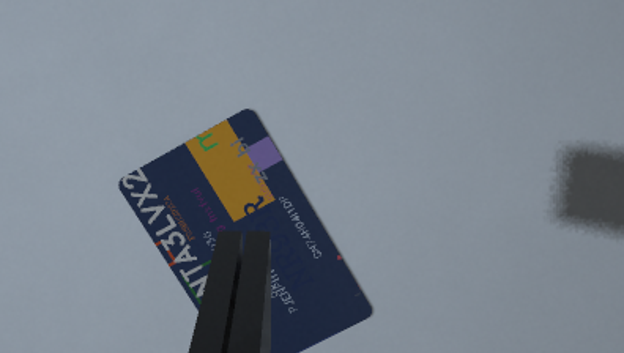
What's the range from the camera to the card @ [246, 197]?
25.4 centimetres.
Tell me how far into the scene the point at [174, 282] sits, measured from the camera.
26.5 centimetres.
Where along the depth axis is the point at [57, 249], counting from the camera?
26.1 centimetres.
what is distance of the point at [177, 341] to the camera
27.2 centimetres.
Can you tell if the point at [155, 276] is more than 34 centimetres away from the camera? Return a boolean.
False
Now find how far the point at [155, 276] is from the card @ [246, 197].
4.4 centimetres.
